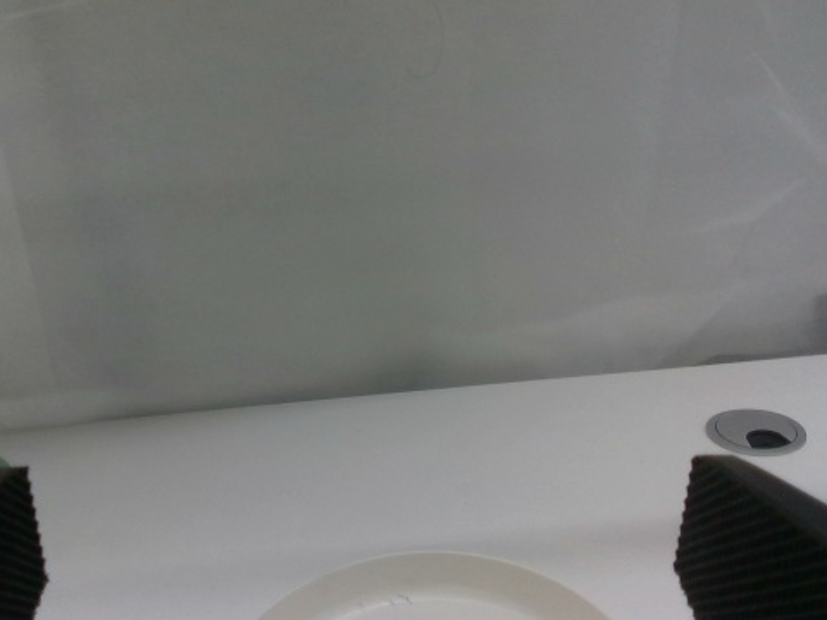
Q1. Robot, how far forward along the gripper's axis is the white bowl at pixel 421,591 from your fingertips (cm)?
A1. Roughly 21.9 cm.

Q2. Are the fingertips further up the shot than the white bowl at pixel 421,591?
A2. Yes.

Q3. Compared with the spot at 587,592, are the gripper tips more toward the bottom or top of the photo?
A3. Top.

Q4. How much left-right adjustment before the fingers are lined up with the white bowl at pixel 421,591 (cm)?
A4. Right 3.8 cm.

